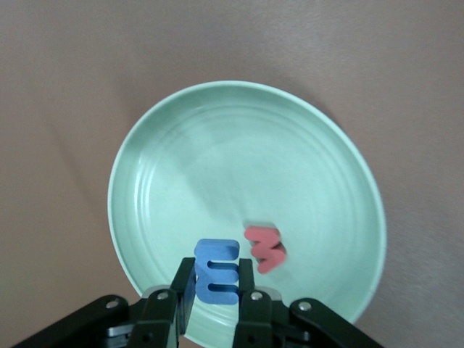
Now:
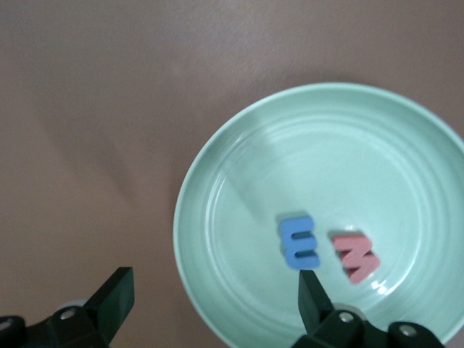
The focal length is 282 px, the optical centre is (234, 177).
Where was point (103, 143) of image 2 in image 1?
[74, 120]
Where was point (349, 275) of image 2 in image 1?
[258, 265]
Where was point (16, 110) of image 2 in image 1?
[14, 87]
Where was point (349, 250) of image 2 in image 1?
[259, 241]
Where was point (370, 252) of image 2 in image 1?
[277, 245]
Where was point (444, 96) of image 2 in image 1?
[367, 101]
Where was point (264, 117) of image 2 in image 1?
[186, 109]
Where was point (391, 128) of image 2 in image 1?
[302, 130]
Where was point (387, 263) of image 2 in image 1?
[296, 259]
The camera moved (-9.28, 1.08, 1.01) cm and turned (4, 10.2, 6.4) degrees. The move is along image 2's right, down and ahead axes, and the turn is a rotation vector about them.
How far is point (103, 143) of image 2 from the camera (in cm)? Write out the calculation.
In image 1: (74, 120)
Lens distortion: small
Corrected for the turn = (74, 120) rotated by (-4, -10.2, -6.4) degrees = (-4, 157)
Parallax in x = -4 - 103 = -107 px
Pixels from centre = -4 - 234 = -238 px
Depth = (focal length * move right - pixels from centre * move ahead) / parallax = (282 * (-9.28) - (-238) * 1.01) / (-107) = (-2616.96 - (-240.38)) / (-107) = -2376.58 / (-107) = 22.2 cm
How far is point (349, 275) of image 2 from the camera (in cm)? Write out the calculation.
In image 1: (258, 265)
Lens distortion: small
Corrected for the turn = (258, 265) rotated by (-4, -10.2, -6.4) degrees = (219, 286)
Parallax in x = 219 - 349 = -130 px
Pixels from centre = 219 - 234 = -15 px
Depth = (focal length * move right - pixels from centre * move ahead) / parallax = (282 * (-9.28) - (-15) * 1.01) / (-130) = (-2616.96 - (-15.15)) / (-130) = -2601.81 / (-130) = 20.0 cm
